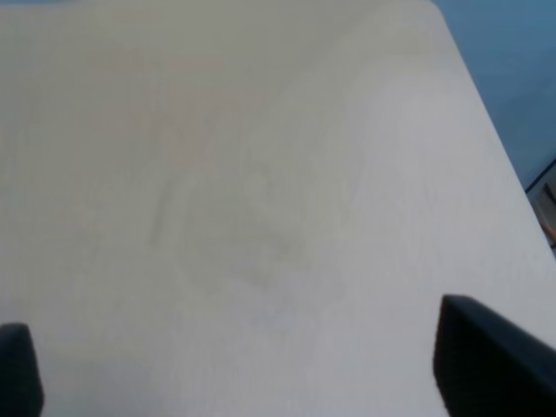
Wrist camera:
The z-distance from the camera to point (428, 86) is 54.3 cm.
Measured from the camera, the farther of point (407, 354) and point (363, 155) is point (363, 155).
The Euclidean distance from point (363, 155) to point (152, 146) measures 18.7 cm.
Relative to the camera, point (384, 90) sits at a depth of 53.3 cm.
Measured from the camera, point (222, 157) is 46.4 cm away.
